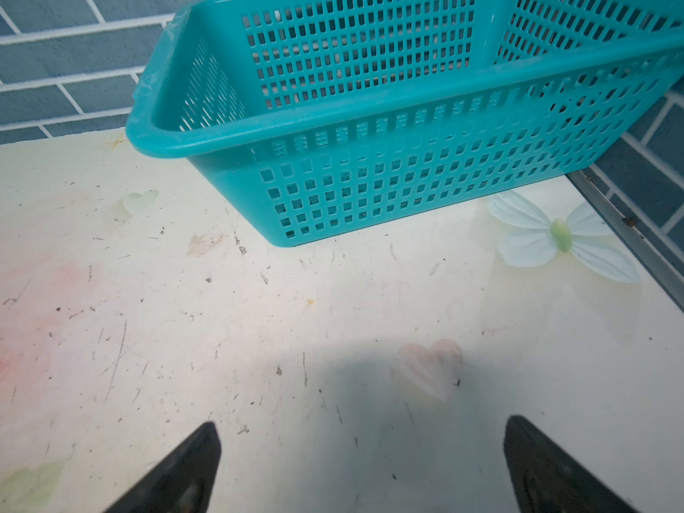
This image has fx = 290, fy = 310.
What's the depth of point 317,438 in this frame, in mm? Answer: 147 millimetres
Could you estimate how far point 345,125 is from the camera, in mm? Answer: 141 millimetres
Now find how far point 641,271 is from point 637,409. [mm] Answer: 93 millimetres
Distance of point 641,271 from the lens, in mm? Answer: 184 millimetres
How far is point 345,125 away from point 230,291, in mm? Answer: 135 millimetres
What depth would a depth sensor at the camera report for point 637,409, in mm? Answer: 138 millimetres
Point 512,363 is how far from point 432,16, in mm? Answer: 332 millimetres
